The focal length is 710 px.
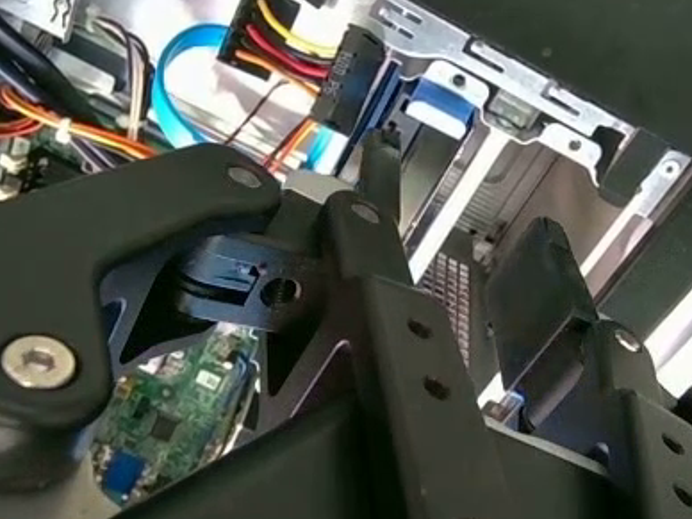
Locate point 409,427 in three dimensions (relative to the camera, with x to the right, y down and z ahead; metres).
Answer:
(0.007, 0.018, 0.075)

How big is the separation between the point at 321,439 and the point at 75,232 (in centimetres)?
3.8

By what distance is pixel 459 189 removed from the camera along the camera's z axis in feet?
0.660

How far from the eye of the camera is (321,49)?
0.564ft

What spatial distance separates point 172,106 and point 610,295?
0.127m

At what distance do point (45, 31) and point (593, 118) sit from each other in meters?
0.258

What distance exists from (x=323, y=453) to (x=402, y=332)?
19 millimetres

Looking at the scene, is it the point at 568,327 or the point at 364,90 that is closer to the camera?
the point at 568,327

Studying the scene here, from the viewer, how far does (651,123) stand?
163mm

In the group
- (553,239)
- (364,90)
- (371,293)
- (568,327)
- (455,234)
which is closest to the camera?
(371,293)

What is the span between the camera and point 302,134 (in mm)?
295

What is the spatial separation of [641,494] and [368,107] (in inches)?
5.38

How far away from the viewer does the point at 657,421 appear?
9.6 centimetres

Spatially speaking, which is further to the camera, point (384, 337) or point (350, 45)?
point (350, 45)

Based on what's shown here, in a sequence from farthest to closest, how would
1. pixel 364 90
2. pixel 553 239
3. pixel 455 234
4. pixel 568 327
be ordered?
1. pixel 455 234
2. pixel 364 90
3. pixel 553 239
4. pixel 568 327

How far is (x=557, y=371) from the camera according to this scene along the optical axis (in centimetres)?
12.4

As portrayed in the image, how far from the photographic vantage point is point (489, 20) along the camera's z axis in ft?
0.518

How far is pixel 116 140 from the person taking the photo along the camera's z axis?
275 millimetres

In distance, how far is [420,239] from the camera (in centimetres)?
21.2

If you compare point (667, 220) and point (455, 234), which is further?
point (455, 234)

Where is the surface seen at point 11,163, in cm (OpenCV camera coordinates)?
(-16.3, -4.7, 35.9)

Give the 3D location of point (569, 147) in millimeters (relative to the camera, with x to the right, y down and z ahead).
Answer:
(60, -30, 185)

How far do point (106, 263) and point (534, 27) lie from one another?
114mm
